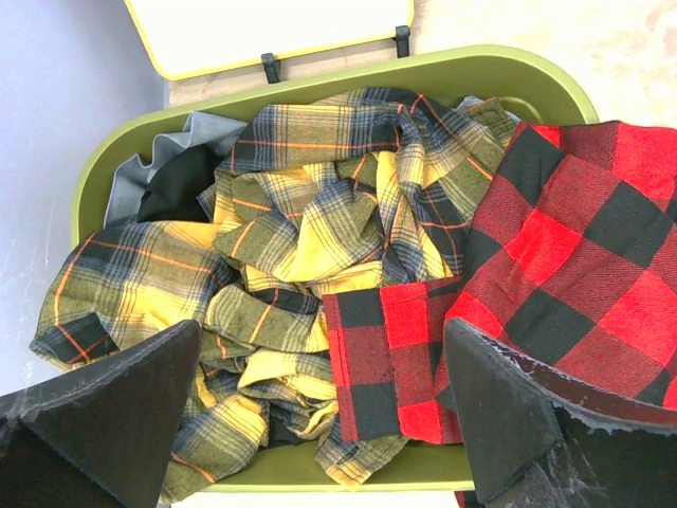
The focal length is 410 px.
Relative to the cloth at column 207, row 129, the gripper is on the right.
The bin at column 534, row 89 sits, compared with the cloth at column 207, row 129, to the right in the photo.
